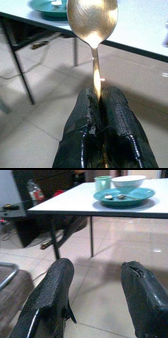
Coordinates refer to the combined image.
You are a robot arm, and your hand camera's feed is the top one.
- sensor-to-pixel (140, 49) distance: 31.0cm.
- sensor-to-spoon at pixel (93, 21) distance: 12.6cm.
- sensor-to-pixel (126, 115) distance: 6.4cm.
- sensor-to-pixel (117, 45) distance: 33.5cm.
- sensor-to-pixel (108, 33) distance: 12.7cm.
- sensor-to-pixel (76, 108) distance: 7.3cm.
- pixel (92, 107)/pixel (16, 152) closer to camera: Pixel (92, 107).
- 3D distance between the spoon at pixel (93, 21) and pixel (140, 49): 21.9cm.
